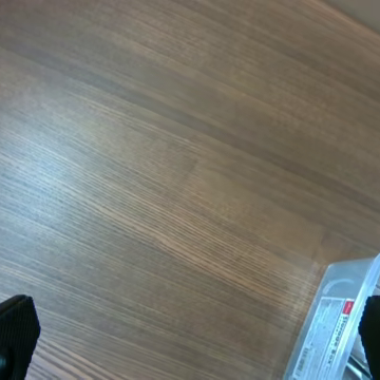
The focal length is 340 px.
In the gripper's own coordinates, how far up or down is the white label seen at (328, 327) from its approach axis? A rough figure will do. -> down by 17cm
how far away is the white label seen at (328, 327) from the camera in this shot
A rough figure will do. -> 30cm
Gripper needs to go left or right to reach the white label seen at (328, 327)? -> right
